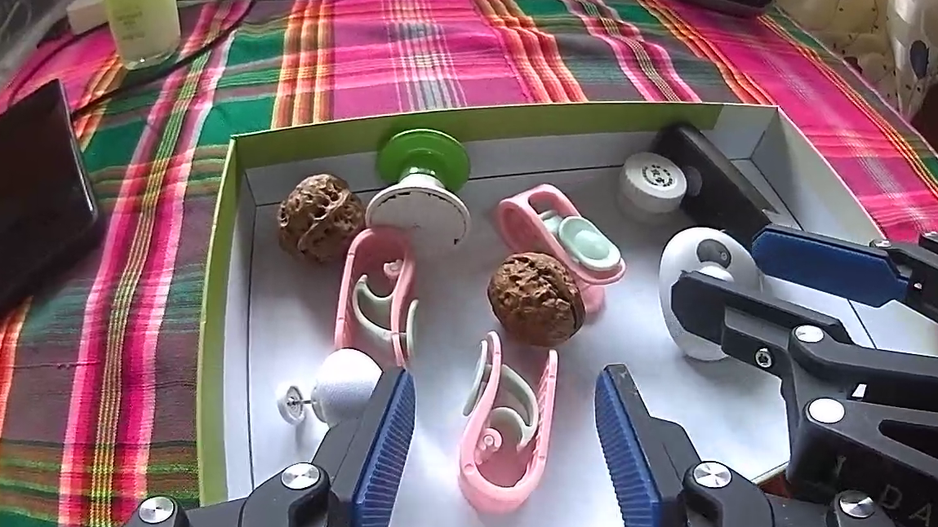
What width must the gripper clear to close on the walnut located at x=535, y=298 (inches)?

Approx. 1.0 inches

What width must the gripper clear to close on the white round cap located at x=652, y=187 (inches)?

Approx. 1.0 inches

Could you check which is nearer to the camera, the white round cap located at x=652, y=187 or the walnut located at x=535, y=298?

The walnut

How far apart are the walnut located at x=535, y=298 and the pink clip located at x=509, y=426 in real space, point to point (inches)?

Approx. 1.4 inches

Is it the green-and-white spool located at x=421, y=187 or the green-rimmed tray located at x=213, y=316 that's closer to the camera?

The green-rimmed tray

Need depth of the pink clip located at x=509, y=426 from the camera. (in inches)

Approx. 5.0 inches

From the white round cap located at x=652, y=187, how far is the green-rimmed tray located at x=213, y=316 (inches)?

Approx. 6.1 inches

